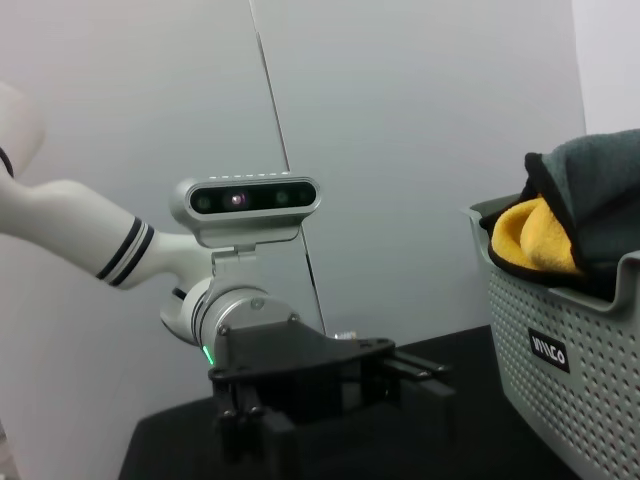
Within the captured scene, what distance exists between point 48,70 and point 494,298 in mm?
509

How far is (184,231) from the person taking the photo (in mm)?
703

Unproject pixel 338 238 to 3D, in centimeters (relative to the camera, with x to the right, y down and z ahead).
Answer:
(1.4, -0.4, 74.4)

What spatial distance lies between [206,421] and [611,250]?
505 mm

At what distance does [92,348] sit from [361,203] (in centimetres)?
36.5

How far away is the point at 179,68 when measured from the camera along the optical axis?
26.05 inches

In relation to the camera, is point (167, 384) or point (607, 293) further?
point (167, 384)

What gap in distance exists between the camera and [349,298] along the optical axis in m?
0.763

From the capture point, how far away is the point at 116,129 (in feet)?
2.190

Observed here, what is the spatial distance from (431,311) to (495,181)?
18.4 centimetres

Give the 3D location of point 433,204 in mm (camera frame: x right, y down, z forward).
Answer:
(133, -46, 756)

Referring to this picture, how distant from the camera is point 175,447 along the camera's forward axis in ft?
2.126

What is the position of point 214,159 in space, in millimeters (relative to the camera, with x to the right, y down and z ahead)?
(-128, -94, 693)

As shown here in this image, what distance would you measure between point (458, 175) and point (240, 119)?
0.276m

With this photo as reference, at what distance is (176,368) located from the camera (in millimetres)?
747

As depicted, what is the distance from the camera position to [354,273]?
758mm

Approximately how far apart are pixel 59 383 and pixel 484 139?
59.2 cm

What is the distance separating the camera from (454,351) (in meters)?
0.725

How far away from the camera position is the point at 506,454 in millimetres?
501

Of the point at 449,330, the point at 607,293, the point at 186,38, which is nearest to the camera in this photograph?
the point at 607,293

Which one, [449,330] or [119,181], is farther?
[449,330]

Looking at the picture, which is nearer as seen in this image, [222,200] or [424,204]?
[222,200]

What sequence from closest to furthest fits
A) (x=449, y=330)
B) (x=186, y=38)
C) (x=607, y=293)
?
(x=607, y=293) < (x=186, y=38) < (x=449, y=330)
